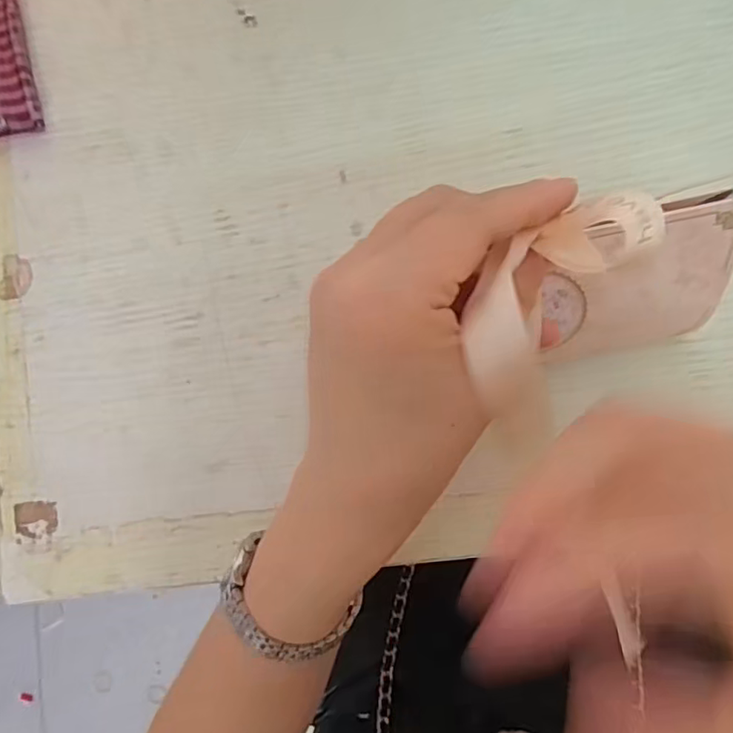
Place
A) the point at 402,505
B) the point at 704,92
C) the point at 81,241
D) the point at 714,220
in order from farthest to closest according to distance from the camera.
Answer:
the point at 81,241
the point at 704,92
the point at 714,220
the point at 402,505

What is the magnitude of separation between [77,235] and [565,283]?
0.890ft

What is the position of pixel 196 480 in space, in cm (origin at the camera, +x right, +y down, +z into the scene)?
(-9.2, 6.3, 31.5)

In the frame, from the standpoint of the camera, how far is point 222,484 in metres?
0.313

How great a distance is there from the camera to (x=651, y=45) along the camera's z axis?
31.1 centimetres

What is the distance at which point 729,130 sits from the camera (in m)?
0.295

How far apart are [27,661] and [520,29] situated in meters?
1.234

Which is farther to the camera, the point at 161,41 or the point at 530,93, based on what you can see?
the point at 161,41

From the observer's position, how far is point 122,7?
36.3 cm

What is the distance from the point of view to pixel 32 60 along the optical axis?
36.5 cm

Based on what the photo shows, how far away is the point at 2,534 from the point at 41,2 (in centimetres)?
31.1

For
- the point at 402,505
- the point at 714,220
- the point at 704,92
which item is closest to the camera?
the point at 402,505

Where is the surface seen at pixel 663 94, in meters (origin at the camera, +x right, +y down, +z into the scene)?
(0.153, -0.139, 0.305)

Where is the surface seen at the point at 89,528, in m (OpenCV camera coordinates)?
(-0.152, 0.090, 0.321)

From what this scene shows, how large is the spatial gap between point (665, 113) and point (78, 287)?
33.1 centimetres

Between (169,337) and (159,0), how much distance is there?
199 mm

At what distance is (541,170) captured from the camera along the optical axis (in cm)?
30.4

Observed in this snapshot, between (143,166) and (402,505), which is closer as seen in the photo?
(402,505)

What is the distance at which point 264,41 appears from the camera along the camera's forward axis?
0.346 meters

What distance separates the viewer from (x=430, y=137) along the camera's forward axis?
32.1cm

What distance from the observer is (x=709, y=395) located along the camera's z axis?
0.278 m

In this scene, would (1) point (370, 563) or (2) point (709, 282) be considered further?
(2) point (709, 282)

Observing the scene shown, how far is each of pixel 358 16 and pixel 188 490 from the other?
27.7 centimetres
